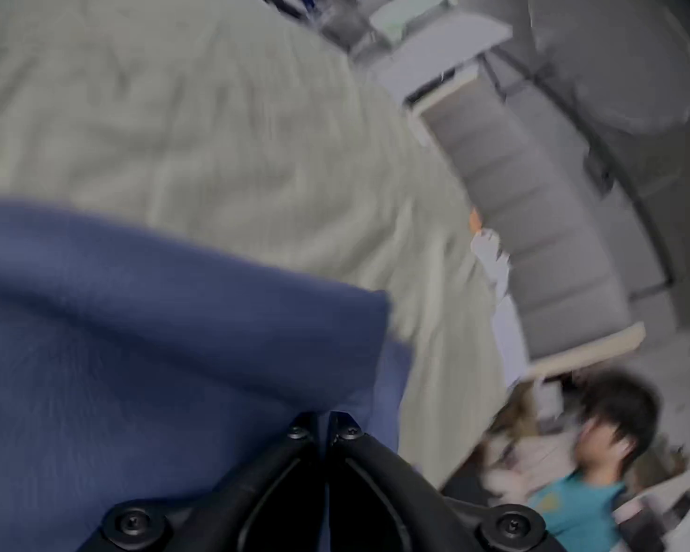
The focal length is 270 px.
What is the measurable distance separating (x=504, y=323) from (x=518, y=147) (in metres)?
0.616

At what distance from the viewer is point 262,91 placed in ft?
0.694

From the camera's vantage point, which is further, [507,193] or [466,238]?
[507,193]

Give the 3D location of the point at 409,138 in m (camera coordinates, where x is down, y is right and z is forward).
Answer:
(-0.310, 0.147, 0.544)

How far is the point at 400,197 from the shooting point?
327 mm

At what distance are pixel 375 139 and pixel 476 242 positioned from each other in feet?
1.298

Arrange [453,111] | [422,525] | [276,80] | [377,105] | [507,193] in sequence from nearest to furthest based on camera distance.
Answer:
[422,525], [276,80], [377,105], [507,193], [453,111]

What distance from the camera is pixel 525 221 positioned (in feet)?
2.302

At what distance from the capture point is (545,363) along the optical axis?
608 mm

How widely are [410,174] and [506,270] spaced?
42.0cm

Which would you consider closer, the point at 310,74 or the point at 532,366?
the point at 310,74

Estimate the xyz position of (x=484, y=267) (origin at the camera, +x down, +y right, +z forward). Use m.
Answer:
(-0.025, 0.336, 0.592)

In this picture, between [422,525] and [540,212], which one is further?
[540,212]

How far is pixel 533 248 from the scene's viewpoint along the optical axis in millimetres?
679

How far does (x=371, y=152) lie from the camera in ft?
1.079

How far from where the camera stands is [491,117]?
79.6 centimetres

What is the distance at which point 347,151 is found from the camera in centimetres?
27.8

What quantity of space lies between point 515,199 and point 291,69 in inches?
29.84

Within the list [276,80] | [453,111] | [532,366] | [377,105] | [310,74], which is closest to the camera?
[276,80]

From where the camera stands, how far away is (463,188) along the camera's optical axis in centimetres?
85.0

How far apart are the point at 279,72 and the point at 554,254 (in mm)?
801

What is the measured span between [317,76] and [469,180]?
0.701m

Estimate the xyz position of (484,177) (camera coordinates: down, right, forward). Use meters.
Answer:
(-0.342, 0.477, 0.807)
